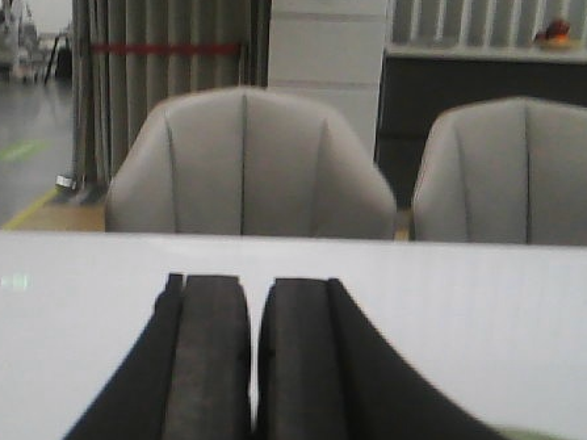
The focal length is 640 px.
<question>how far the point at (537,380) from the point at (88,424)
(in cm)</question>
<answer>Close to 56.0 centimeters.</answer>
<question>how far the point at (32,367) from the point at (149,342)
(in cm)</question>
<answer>Close to 50.4 centimeters.</answer>
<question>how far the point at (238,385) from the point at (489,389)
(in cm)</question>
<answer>Close to 51.0 centimeters.</answer>
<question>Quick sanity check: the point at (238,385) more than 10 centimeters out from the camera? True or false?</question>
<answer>False</answer>
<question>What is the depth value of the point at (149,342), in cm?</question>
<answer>Somewhere near 9.2 centimeters.</answer>
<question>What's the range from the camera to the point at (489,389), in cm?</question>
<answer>55.3 centimeters.</answer>
